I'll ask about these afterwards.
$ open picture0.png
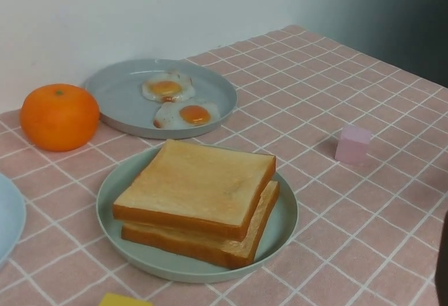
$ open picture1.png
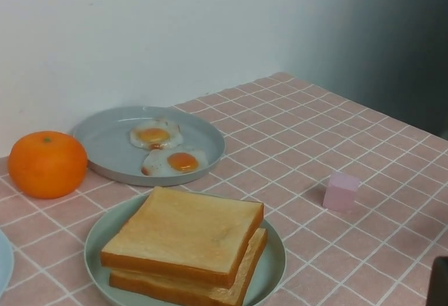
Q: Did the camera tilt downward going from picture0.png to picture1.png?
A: No
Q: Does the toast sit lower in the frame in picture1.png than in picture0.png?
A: Yes
